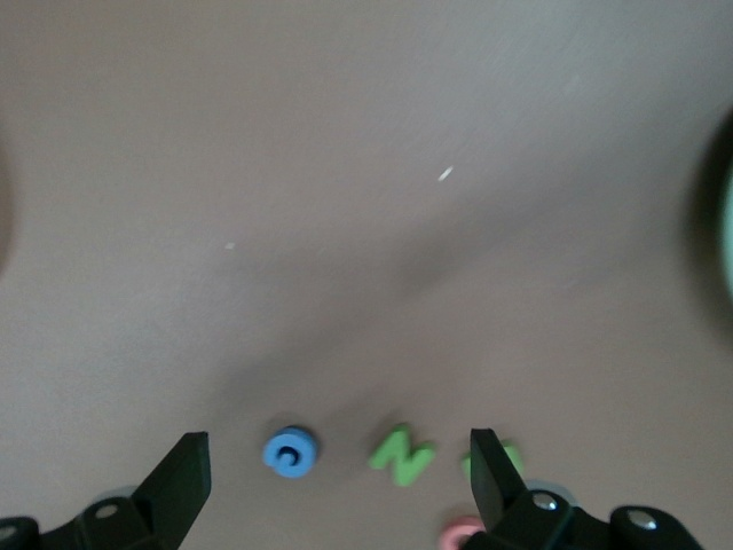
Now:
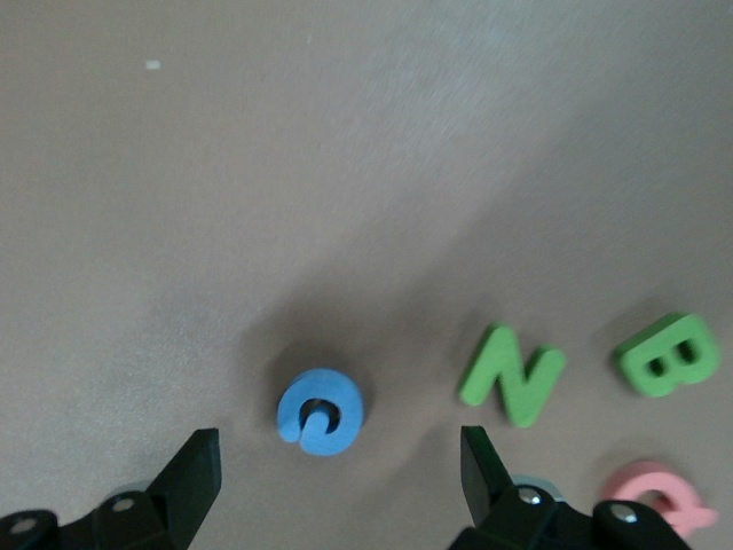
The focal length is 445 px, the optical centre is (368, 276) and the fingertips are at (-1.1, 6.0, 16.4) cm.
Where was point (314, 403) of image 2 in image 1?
[287, 449]
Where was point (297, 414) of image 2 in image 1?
[276, 452]
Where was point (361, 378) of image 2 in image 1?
[316, 440]
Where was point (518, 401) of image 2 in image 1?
[402, 472]
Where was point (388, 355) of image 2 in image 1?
[334, 430]
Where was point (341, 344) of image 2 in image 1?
[309, 418]
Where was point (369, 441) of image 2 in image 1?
[314, 474]
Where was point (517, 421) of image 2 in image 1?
[399, 482]
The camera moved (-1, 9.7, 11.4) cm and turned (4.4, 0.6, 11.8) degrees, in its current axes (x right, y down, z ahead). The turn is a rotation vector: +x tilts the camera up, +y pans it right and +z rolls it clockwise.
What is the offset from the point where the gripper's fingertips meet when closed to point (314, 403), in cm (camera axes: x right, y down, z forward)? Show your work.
Match in image 1: (287, 449)
Lens distortion: small
With the camera's turn undone = (287, 449) rotated by (-4.4, -0.6, -11.8) degrees = (321, 504)
Parallax in y = 504 - 403 = 101 px
Pixels from centre = 504 - 276 = 228 px
Depth = (focal length * move down - pixels from centre * move ahead) / parallax = (445 * 9.7 - 228 * 11.4) / 101 = (4316.5 - 2599.2) / 101 = 1717.3 / 101 = 17.0 cm
Right of the camera = (x - centre x) * depth / focal length = (314 - 368) * 17.0 / 445 = -2.1 cm
Down from the camera = (y - centre y) * depth / focal length = (403 - 276) * 17.0 / 445 = 4.9 cm
From the fingertips = (right, down, depth) - fingertips = (-2.1, 4.9, 17.0) - (-1.1, 6.0, 16.4) = (-1.0, -1.1, 0.6) cm
Is that point where the fingertips would close? maybe
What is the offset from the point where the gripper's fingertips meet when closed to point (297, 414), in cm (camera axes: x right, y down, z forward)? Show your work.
Match in image 1: (276, 452)
Lens distortion: small
With the camera's turn undone = (276, 452) rotated by (-4.4, -0.6, -11.8) degrees = (311, 509)
Parallax in y = 509 - 414 = 95 px
Pixels from centre = 509 - 276 = 233 px
Depth = (focal length * move down - pixels from centre * move ahead) / parallax = (445 * 9.7 - 233 * 11.4) / 95 = (4316.5 - 2656.2) / 95 = 1660.3 / 95 = 17.5 cm
Right of the camera = (x - centre x) * depth / focal length = (297 - 368) * 17.5 / 445 = -2.8 cm
Down from the camera = (y - centre y) * depth / focal length = (414 - 276) * 17.5 / 445 = 5.4 cm
From the fingertips = (right, down, depth) - fingertips = (-2.8, 5.4, 17.5) - (-1.1, 6.0, 16.4) = (-1.7, -0.6, 1.1) cm
Is that point where the fingertips would close? maybe
